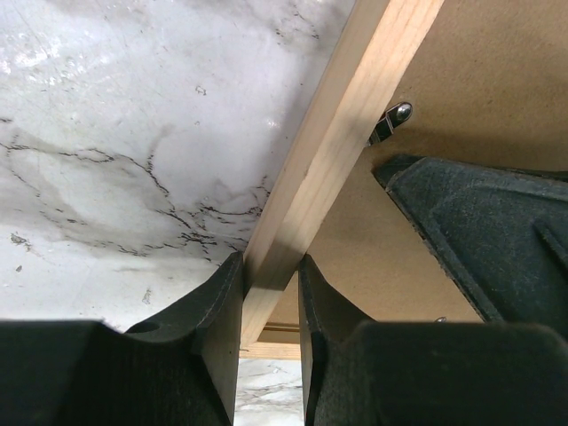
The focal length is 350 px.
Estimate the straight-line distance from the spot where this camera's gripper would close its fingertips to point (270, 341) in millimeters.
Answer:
44

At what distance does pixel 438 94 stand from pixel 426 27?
3.1 centimetres

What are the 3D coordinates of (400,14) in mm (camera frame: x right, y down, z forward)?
(29, -52, 88)

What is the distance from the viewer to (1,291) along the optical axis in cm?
13.7

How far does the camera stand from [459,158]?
0.439 ft

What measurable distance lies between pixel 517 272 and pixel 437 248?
0.80 inches

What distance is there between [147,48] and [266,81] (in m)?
0.035

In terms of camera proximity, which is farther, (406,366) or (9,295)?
(9,295)

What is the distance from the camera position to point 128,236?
134mm

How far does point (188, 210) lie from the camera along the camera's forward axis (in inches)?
5.23

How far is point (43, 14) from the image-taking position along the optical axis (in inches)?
3.46

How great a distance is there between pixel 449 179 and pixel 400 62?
0.118 feet

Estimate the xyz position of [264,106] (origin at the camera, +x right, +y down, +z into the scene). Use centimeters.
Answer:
(-0.8, -3.7, 11.4)

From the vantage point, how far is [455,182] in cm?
8.3

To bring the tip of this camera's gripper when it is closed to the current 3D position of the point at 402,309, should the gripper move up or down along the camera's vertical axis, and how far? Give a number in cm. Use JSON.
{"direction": "down", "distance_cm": 3.3}

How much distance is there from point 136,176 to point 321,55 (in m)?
0.074

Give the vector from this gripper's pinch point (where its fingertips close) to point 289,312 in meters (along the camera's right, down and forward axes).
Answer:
(0.008, 0.028, 0.023)

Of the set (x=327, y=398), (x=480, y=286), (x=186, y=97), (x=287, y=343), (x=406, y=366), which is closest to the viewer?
(x=406, y=366)

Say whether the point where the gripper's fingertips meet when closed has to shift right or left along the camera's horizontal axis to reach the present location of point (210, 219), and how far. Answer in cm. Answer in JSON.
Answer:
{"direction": "left", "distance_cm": 2.3}

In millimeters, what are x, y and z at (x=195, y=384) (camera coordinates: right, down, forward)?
(-17, 32, 66)

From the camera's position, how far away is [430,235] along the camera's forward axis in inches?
3.38

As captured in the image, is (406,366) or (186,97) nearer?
(406,366)

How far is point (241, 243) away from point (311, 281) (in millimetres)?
49

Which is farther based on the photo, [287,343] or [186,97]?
[287,343]

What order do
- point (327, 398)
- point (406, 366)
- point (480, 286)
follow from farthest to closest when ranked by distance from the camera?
point (480, 286), point (327, 398), point (406, 366)

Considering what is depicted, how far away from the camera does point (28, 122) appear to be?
0.335ft

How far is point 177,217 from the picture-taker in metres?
0.134
